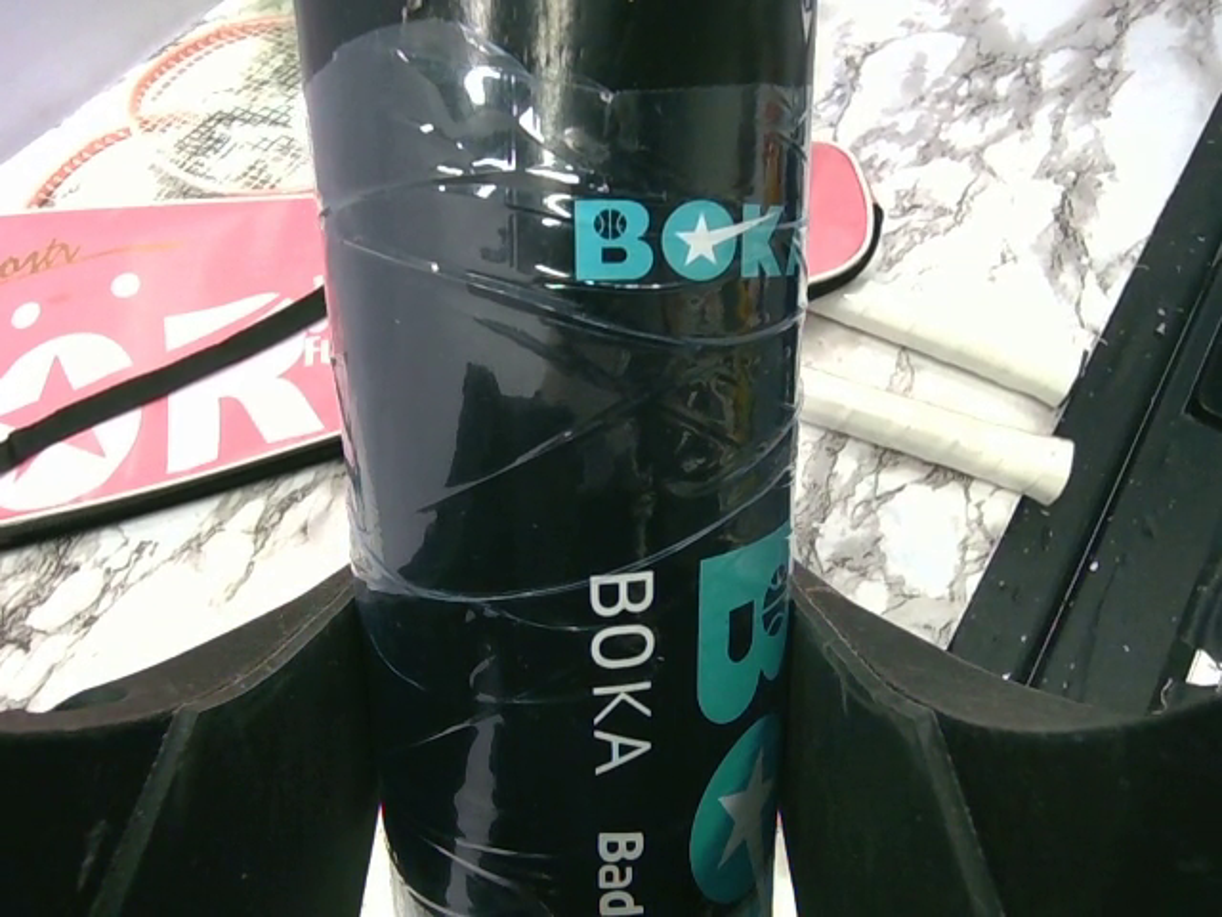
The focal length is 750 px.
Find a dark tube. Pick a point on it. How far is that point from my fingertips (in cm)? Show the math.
Where the fingertips would meet: pixel (583, 562), depth ≈ 14.9 cm
Dark tube: pixel (562, 182), depth ≈ 7.4 cm
Ahead = object depth - fingertip depth = 7.4 - 14.9 = -7.5 cm
Right of the fingertips ≈ 0.1 cm
Down from the fingertips ≈ -4.7 cm
Distance = √(ahead² + right² + down²) = √((-7.5)² + 0.1² + (-4.7)²) = 8.9 cm
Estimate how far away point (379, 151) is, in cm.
7.8
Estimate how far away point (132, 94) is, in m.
0.56
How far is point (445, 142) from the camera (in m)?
0.07
